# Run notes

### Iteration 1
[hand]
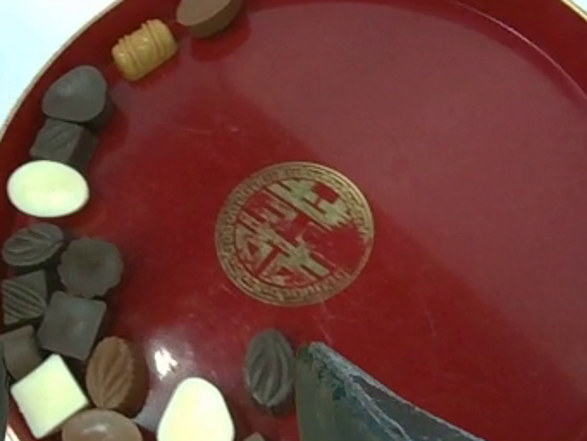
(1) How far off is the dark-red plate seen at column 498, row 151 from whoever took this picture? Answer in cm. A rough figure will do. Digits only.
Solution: 35
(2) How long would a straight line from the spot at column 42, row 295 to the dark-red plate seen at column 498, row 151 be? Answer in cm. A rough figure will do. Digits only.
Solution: 21

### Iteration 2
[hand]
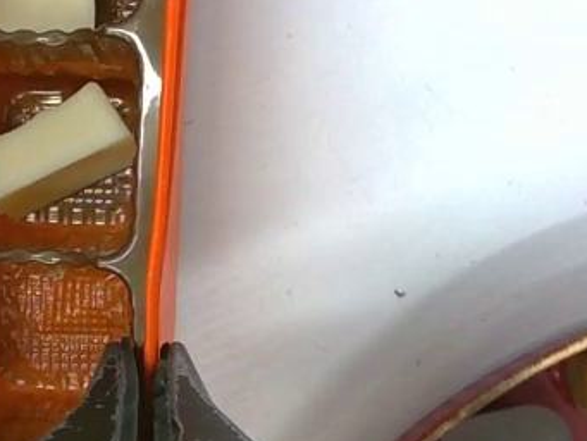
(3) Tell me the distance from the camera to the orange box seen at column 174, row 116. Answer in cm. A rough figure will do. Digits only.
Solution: 14

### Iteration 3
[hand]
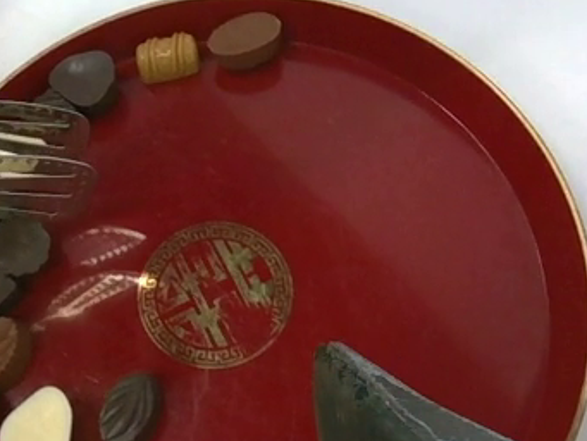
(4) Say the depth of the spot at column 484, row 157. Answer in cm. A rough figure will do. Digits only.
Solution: 36
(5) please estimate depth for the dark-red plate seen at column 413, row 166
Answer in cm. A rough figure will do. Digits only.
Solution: 36
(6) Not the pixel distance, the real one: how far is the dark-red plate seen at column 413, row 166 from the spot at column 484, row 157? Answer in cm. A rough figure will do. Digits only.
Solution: 3
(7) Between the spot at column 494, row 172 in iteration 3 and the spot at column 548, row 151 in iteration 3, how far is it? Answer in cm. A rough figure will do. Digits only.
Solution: 3

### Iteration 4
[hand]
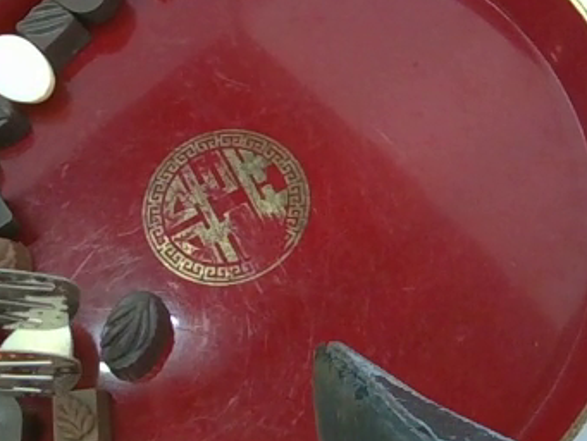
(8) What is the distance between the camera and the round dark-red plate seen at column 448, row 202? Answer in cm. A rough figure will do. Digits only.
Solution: 30
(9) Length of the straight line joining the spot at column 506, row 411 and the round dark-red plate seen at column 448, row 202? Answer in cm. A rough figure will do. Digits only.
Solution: 8
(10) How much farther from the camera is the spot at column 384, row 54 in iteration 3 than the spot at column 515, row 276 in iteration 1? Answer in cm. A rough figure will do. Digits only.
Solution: 5
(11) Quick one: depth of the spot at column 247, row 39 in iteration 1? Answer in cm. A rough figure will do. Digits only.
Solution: 39
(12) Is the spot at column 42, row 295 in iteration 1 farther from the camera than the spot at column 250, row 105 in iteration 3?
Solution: Nope.
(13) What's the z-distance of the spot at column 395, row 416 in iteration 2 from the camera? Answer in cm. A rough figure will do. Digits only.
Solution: 21
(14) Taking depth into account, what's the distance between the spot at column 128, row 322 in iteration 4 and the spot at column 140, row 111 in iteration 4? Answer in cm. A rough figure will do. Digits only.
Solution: 10
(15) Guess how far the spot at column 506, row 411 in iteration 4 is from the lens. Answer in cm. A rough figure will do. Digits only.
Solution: 27
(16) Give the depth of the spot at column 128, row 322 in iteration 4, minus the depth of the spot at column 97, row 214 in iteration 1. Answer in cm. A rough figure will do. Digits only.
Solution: -7
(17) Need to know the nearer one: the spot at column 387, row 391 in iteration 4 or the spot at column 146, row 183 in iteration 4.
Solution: spot at column 387, row 391 in iteration 4
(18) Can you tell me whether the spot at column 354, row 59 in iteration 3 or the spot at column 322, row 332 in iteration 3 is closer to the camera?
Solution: spot at column 322, row 332 in iteration 3
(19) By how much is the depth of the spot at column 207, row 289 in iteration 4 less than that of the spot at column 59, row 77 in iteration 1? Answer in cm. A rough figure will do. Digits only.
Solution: 7
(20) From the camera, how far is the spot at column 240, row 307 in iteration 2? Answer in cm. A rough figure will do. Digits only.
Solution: 20
